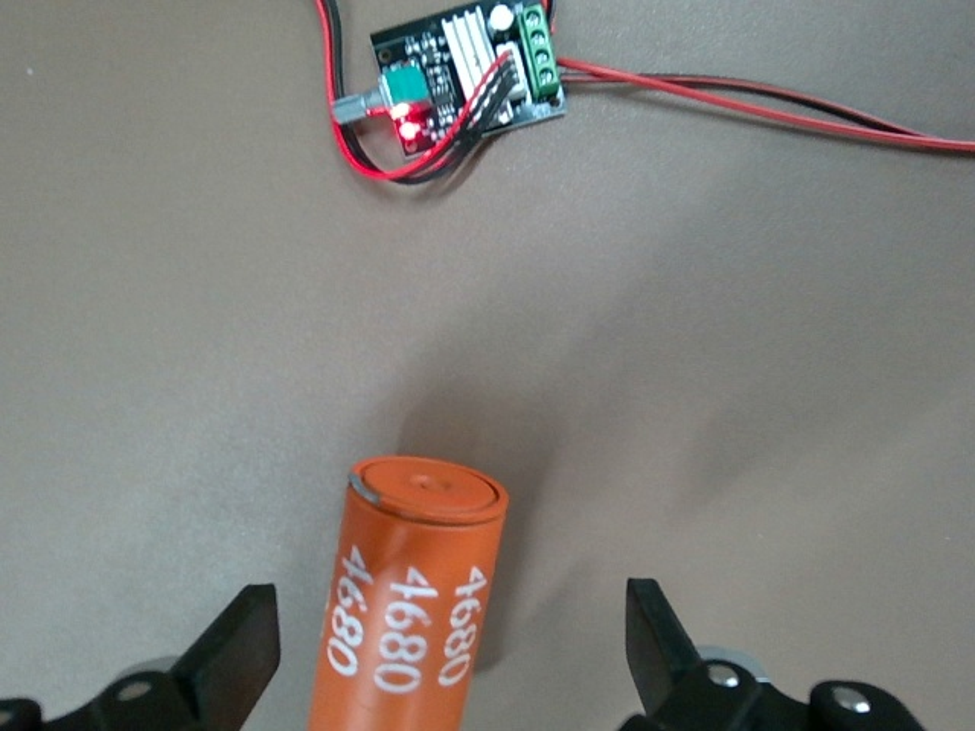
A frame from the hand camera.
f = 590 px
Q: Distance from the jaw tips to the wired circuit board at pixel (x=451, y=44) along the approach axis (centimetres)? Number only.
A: 1.2
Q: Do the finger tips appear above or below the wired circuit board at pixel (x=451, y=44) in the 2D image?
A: below
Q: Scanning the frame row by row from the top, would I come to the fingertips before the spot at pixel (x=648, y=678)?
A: yes
